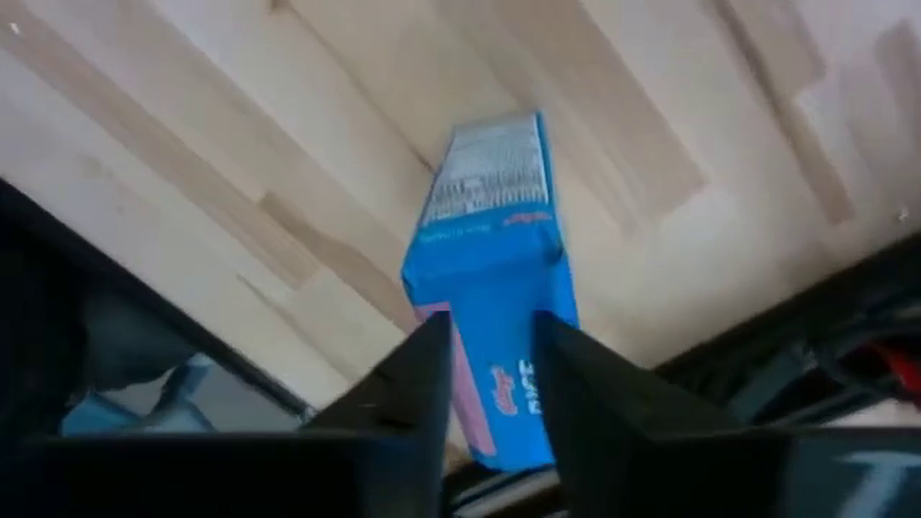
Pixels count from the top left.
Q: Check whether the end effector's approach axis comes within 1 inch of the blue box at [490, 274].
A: yes
